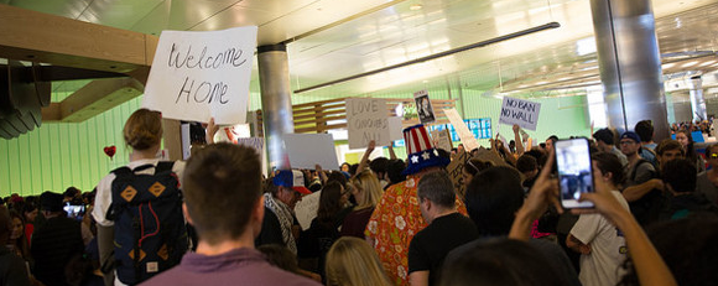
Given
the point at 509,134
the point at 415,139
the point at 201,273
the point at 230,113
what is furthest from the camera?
the point at 509,134

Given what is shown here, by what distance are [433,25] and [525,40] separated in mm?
4567

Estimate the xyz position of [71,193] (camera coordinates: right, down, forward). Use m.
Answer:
(-4.63, 0.82, 8.92)

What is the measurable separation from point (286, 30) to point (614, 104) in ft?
20.9

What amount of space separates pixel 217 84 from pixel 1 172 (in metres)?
13.1

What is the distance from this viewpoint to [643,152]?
6.10 metres

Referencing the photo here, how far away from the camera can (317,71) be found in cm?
1673

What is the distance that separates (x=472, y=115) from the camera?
2775 centimetres

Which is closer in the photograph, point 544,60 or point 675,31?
point 675,31

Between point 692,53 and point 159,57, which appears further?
point 692,53

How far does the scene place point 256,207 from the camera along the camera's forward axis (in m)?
1.48

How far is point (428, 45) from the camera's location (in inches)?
587

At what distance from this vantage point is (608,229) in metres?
3.27

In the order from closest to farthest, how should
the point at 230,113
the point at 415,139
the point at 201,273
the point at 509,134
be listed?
the point at 201,273 → the point at 230,113 → the point at 415,139 → the point at 509,134

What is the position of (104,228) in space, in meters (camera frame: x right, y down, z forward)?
(-1.20, 0.40, 2.61)

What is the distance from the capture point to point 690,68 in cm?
1968

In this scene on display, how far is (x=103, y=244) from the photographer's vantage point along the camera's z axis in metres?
2.62

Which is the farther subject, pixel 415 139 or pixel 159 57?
pixel 415 139

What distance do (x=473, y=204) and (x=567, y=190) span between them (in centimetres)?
79

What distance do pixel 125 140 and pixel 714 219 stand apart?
241cm

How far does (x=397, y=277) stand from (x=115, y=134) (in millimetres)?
14276

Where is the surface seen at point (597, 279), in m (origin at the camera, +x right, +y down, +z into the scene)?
(1.43, 0.82, 3.34)

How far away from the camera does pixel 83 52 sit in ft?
16.1
